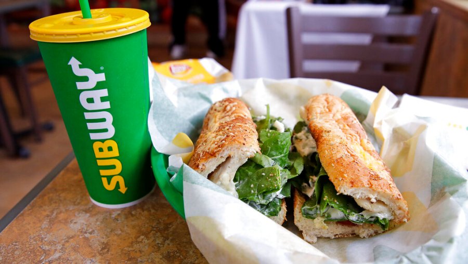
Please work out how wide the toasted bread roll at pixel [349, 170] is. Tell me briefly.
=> It's about 7.8 centimeters across.
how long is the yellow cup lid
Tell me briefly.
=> Somewhere around 9.1 centimeters.
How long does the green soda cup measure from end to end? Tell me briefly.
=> 16.3 centimeters or so.
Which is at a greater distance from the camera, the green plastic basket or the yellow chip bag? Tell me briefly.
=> It's the yellow chip bag.
